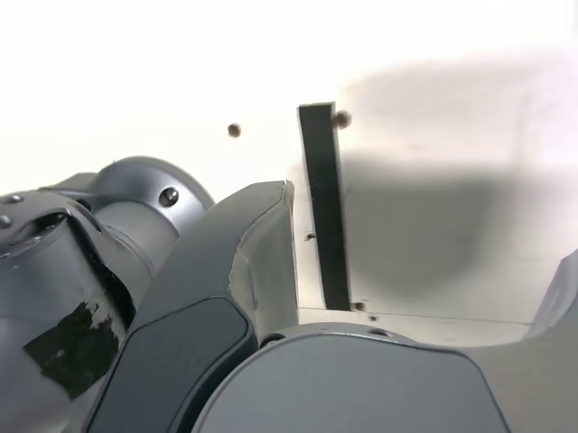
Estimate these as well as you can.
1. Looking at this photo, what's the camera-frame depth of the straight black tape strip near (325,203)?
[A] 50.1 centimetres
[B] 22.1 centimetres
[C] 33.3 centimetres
[B]
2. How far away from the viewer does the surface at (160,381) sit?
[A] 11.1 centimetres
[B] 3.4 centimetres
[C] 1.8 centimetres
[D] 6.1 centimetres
[D]
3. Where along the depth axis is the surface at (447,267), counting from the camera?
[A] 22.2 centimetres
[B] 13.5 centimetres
[A]
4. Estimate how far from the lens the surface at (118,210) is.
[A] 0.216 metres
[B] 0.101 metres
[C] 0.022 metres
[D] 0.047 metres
[A]
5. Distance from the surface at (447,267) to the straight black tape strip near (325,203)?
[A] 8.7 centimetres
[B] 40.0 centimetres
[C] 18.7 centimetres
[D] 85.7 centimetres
[A]
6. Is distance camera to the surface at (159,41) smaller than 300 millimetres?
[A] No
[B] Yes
[B]
